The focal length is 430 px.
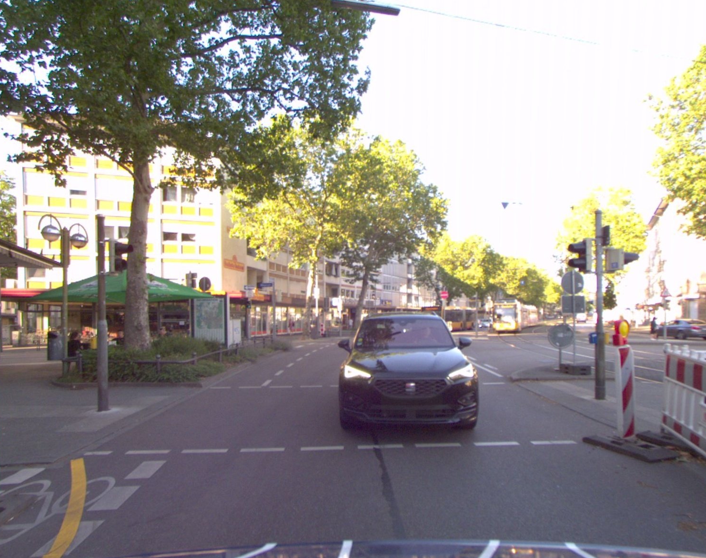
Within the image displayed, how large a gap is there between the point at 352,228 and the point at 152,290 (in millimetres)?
17746

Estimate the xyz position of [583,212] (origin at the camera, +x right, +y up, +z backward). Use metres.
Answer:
(31.65, 8.88, -61.43)

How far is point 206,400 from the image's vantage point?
8.73m

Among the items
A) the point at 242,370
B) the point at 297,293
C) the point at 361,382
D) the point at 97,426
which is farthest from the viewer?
the point at 297,293

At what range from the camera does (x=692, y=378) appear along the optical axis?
14.2ft

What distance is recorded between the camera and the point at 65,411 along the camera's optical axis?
7794 mm

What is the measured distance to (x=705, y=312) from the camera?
41545 mm

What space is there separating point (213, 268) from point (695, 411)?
3114 centimetres

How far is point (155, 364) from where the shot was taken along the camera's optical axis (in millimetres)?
9803

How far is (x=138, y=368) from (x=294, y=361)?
6.79 m

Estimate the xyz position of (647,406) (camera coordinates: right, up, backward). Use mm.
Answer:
(3166, -1376, -4596)

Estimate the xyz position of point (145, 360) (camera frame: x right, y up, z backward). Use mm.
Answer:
(-5153, -2032, -10504)

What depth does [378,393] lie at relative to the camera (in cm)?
537

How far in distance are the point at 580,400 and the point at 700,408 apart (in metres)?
4.10

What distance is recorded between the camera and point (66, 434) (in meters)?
6.31

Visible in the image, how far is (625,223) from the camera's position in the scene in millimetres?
50500

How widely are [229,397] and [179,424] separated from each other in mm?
2253

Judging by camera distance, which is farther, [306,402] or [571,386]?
[571,386]

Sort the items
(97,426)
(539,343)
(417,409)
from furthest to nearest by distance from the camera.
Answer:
(539,343) → (97,426) → (417,409)

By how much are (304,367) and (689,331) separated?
28.5 metres

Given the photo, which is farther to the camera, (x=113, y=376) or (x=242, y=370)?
(x=242, y=370)

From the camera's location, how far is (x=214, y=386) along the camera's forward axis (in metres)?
10.5
